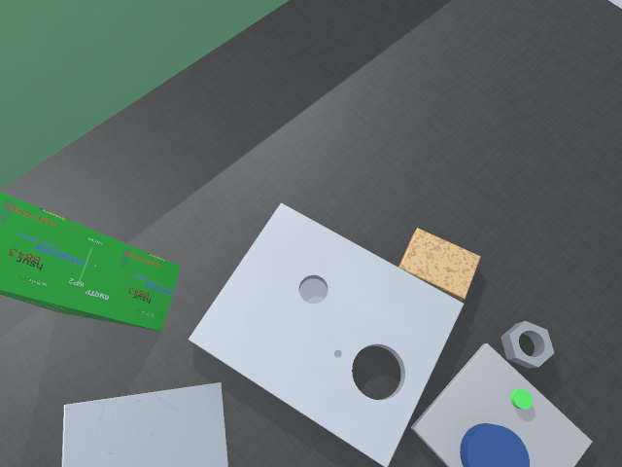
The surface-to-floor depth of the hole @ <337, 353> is 0.003 meters.
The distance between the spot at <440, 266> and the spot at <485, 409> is 0.118 meters.
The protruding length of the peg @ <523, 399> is 0.006 meters.
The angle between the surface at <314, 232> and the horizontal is 0 degrees.
